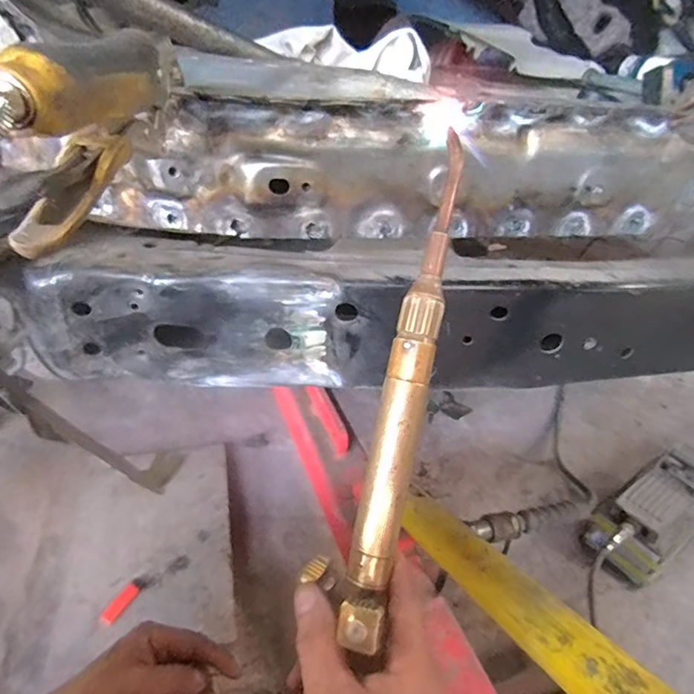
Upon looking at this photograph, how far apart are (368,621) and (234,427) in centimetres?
98.2

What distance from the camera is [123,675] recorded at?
37.7cm

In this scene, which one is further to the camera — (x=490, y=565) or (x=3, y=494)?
(x=3, y=494)

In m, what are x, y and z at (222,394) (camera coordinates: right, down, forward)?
(-0.310, 0.117, 1.229)

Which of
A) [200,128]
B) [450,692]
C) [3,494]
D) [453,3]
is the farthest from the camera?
[453,3]

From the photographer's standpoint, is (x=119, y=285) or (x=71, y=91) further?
(x=119, y=285)

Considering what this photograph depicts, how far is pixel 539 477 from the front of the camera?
3.684ft

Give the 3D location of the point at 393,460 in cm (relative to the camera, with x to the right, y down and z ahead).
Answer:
(2.7, 6.6, 28.9)

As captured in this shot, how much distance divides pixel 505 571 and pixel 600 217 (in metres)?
0.346

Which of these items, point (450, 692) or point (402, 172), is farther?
point (450, 692)

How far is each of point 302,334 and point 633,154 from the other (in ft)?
0.972

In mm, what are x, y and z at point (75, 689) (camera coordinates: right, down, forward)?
(-202, 254, 366)

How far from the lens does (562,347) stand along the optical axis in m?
0.416

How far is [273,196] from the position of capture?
364 millimetres

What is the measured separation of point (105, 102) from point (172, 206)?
181mm

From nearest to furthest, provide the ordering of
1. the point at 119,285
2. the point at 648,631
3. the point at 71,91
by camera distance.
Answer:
the point at 71,91
the point at 119,285
the point at 648,631

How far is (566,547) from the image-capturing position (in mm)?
959

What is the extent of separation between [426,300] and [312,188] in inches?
5.23

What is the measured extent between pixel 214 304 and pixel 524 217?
25.9cm

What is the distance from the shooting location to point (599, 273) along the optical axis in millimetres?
401

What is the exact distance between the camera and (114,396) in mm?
1278

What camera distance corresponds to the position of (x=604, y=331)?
0.415 m

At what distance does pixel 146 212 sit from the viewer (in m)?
0.378
